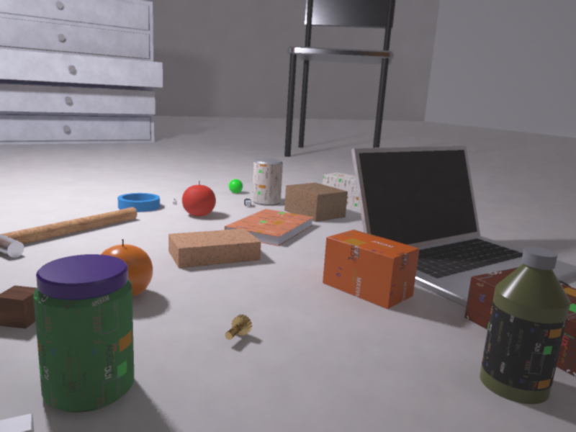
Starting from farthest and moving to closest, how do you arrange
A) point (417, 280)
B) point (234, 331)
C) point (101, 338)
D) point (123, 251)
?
point (417, 280), point (123, 251), point (234, 331), point (101, 338)

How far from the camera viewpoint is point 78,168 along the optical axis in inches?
61.45

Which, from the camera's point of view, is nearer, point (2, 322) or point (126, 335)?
point (126, 335)

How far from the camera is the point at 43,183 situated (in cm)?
130.5

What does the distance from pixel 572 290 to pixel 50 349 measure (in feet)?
1.98

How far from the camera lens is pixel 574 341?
0.53 meters

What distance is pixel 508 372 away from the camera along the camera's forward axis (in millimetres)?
478

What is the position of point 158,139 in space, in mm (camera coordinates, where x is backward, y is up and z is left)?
(-2461, 393, 665)

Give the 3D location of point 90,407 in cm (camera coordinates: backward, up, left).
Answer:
(-42.2, -16.8, 17.4)

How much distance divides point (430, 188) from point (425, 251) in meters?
0.14

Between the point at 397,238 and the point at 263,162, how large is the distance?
1.440ft

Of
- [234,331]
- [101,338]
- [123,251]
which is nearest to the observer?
[101,338]

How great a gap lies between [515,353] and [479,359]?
0.09m

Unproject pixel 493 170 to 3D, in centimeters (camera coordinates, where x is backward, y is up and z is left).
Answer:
(-208.8, 19.9, -89.3)

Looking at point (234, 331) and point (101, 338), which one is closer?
point (101, 338)

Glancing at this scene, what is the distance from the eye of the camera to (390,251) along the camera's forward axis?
67.7cm

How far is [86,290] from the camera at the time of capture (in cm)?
39.8

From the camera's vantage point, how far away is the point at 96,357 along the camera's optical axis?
413 millimetres

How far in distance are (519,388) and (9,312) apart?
560 millimetres

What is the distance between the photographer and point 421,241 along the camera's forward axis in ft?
3.02

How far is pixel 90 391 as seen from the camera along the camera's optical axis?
0.42 meters

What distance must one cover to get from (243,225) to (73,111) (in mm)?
1402

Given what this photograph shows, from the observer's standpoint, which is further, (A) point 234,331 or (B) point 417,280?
(B) point 417,280
